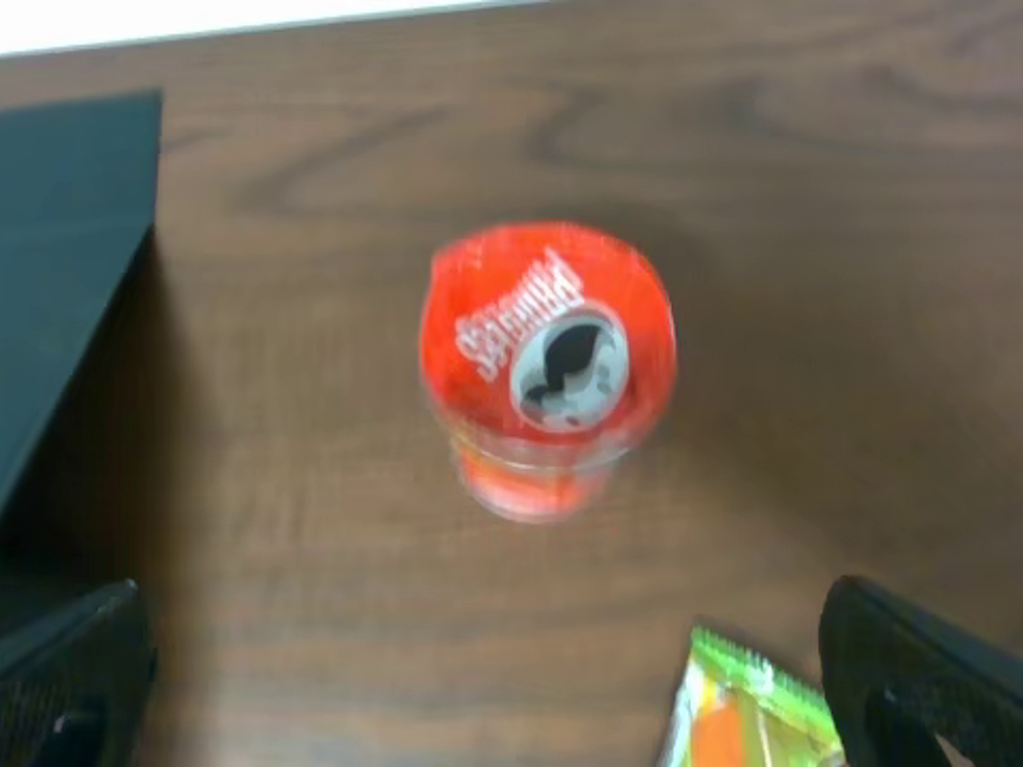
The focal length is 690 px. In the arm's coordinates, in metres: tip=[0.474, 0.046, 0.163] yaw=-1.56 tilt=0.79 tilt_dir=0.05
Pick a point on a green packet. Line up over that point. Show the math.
Green packet: at (749, 716)
Where the gripper would land: (498, 638)
Offset right in the picture ≈ 0.085 m
Offset up in the picture ≈ -0.025 m
Picture right, in the arm's axes = (cos(yaw), sin(yaw)) = (cos(-1.56), sin(-1.56)) = (0.011, -1.000)
Picture up, in the arm's axes = (-sin(yaw), cos(yaw)) = (1.000, 0.011)
Move = offset right · picture right + offset up · picture up = 0.085 · (0.011, -1.000) + (-0.025) · (1.000, 0.011) = (-0.024, -0.085) m
New position = tip + move = (0.474, 0.046) + (-0.024, -0.085) = (0.450, -0.039) m
Distance to move = √((-0.024)² + (-0.085)²) = 0.088 m
Already lined up (within 0.02 m)? 0.088 ≥ 0.02, so no
